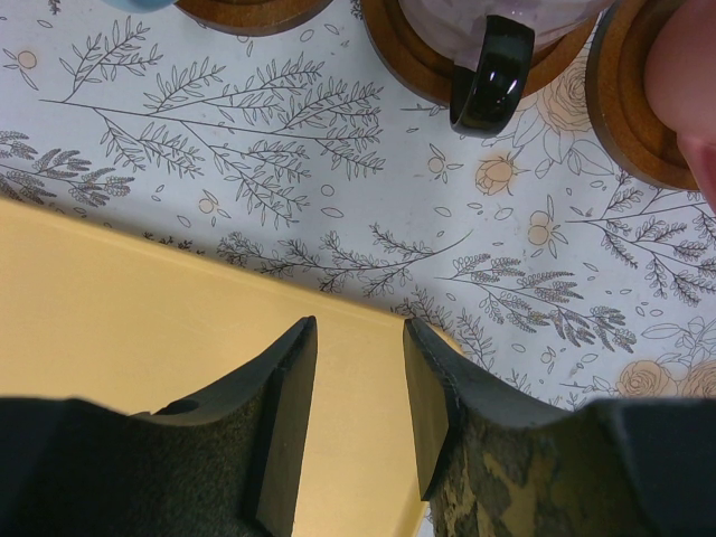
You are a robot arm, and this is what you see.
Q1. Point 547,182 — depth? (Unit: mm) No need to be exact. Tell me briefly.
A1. Close to 219 mm.

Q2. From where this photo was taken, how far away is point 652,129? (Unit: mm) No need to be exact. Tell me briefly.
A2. 203 mm or so.

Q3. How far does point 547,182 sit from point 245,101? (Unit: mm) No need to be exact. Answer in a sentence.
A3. That's roughly 155 mm.

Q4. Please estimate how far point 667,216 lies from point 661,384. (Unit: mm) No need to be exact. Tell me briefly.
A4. About 93 mm.

